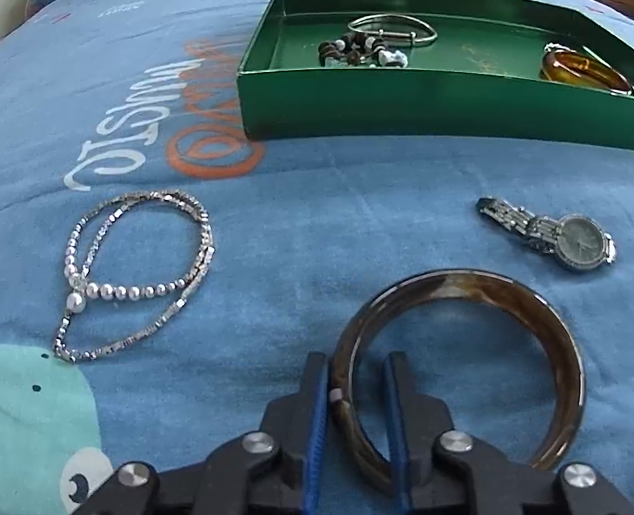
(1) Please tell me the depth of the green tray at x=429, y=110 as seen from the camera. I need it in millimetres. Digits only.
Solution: 177
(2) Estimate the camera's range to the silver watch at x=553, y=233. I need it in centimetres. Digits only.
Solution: 13
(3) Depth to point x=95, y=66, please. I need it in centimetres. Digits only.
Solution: 30
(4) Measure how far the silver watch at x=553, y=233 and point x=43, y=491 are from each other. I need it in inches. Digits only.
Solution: 8
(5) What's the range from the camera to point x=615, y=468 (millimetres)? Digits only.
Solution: 86
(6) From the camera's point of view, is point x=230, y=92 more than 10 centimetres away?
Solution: yes
